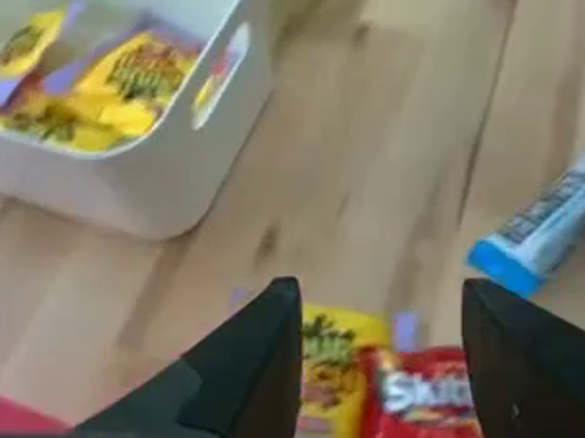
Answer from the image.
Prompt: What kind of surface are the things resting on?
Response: A light wooden surface

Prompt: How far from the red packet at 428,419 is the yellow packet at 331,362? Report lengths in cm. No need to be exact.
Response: 4

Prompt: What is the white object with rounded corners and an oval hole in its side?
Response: A white plastic bin

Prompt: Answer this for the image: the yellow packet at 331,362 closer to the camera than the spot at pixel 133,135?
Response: yes

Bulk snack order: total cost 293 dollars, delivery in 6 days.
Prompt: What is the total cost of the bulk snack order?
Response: The total cost of the order is 293 dollars.

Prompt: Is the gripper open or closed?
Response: Open

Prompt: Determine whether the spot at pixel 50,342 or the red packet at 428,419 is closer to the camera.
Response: red packet at 428,419

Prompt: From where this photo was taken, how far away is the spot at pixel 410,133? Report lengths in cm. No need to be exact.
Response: 32

